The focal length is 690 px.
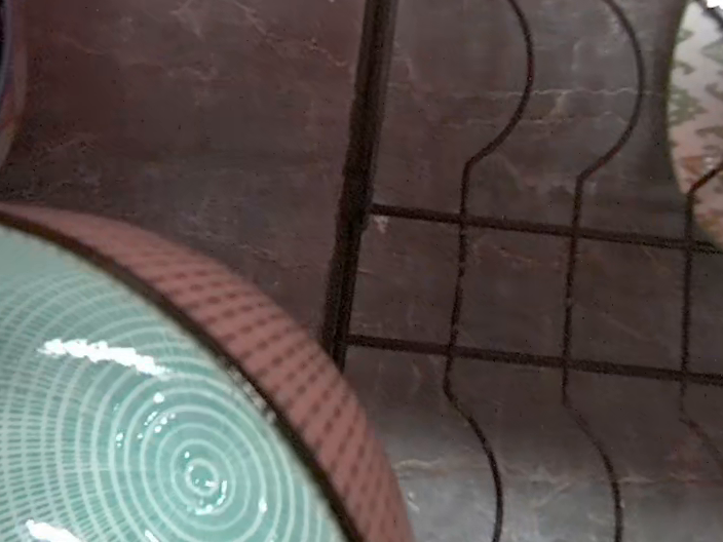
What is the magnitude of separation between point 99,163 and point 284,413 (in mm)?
191

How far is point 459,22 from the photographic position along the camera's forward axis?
0.243 m

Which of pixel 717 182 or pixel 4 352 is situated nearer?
pixel 4 352

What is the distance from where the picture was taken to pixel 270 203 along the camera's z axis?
0.234 m

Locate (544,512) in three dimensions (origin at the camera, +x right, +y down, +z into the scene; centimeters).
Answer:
(5.8, 7.0, 22.1)

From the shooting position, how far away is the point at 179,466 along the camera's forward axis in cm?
13.5

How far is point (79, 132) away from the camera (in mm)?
238

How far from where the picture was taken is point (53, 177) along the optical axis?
0.776 ft

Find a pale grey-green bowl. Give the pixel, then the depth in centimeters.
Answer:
[18, 511], 13.6 centimeters

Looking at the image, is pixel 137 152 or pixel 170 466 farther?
pixel 137 152

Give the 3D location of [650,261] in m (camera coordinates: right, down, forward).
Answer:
(0.098, -0.004, 0.231)

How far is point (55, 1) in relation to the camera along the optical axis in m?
0.244

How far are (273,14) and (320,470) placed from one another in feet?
0.670

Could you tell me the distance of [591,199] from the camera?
0.767 ft

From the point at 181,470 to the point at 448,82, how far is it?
0.514ft

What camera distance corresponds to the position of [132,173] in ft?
0.775

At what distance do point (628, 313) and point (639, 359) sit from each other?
0.014m

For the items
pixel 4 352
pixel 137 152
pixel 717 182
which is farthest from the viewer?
pixel 137 152
